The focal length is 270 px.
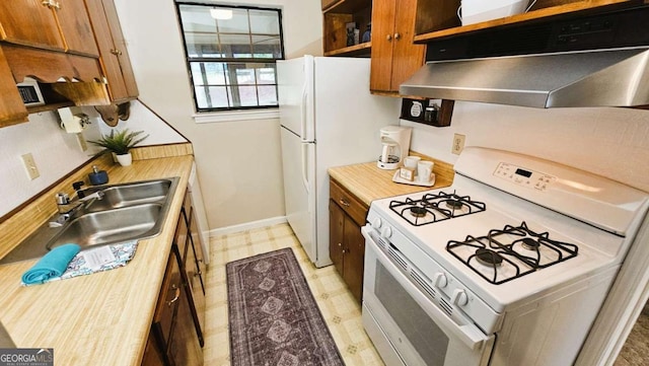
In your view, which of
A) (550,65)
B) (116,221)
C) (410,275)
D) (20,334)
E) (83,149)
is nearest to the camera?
(20,334)

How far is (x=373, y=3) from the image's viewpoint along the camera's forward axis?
1711 millimetres

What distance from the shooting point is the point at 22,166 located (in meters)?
1.28

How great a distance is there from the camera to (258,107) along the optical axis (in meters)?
2.59

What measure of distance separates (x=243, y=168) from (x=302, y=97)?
1143 mm

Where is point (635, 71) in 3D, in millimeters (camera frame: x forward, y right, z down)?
(692, 794, -285)

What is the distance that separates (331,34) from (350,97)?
95cm

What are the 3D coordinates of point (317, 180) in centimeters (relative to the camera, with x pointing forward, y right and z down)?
(205, -5, -2)

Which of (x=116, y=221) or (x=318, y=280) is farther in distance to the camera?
(x=318, y=280)

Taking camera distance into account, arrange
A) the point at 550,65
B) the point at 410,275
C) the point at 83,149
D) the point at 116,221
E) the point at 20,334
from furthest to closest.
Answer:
the point at 83,149
the point at 116,221
the point at 410,275
the point at 550,65
the point at 20,334

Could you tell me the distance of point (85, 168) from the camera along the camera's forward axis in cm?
181

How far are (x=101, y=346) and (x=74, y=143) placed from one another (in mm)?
1665

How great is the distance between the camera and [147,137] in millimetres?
2297

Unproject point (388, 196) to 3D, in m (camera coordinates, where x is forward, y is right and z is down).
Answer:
(1.53, 0.36, 0.07)

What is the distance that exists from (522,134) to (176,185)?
76.1 inches

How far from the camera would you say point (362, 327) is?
5.90ft

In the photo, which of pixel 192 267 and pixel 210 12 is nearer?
pixel 192 267

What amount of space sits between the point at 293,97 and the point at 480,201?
143 cm

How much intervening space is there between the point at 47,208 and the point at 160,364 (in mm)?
1043

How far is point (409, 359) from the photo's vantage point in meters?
1.25

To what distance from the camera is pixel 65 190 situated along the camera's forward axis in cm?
151

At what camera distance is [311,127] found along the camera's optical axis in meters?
1.90

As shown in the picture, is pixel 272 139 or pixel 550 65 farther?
pixel 272 139
